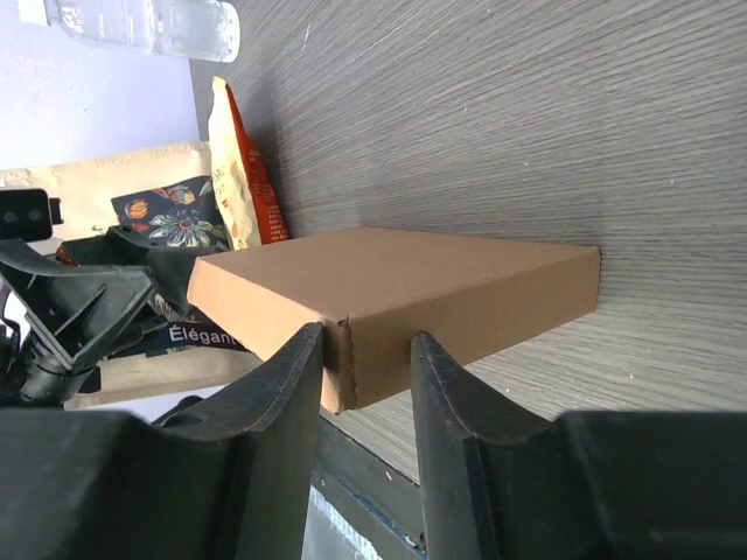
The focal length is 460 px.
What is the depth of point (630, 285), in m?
0.194
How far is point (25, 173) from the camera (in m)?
0.535
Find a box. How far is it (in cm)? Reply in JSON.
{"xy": [379, 285], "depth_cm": 17.2}
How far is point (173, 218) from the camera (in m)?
0.597
